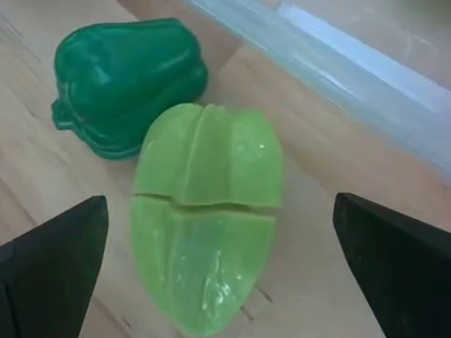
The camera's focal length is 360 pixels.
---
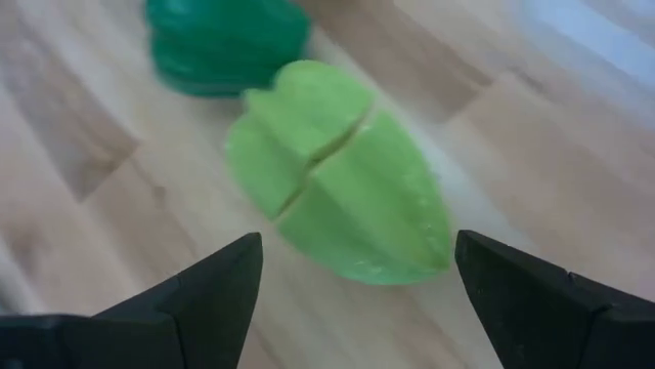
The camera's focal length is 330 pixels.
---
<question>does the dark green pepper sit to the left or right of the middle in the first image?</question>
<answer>left</answer>
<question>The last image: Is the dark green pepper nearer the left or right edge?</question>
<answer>left</answer>
